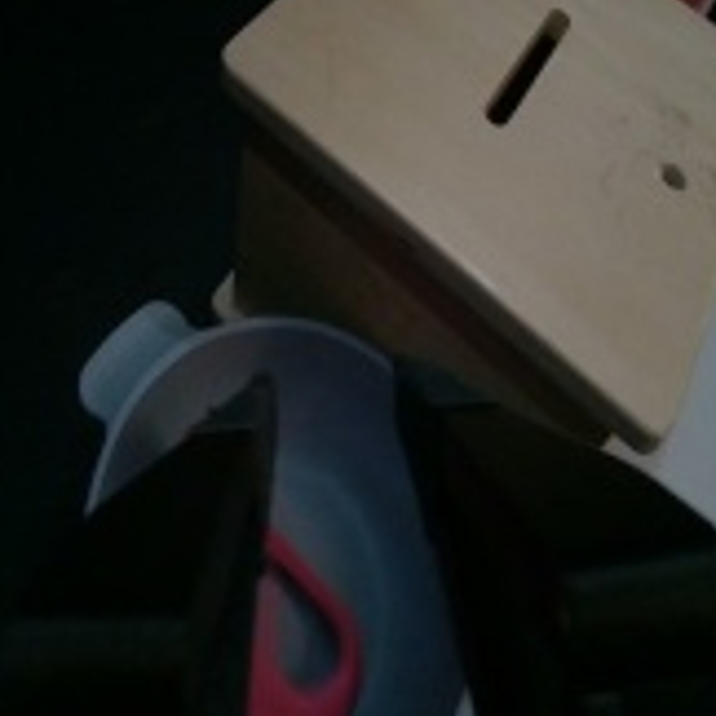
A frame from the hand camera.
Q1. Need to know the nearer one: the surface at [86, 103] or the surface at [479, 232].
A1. surface at [479, 232]

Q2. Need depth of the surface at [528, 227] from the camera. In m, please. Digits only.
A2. 0.199

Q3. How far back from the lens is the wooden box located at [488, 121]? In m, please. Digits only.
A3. 0.212

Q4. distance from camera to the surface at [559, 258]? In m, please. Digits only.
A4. 0.197

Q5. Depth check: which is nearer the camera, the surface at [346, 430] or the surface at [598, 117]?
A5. surface at [598, 117]

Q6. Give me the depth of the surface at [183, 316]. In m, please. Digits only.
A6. 0.288

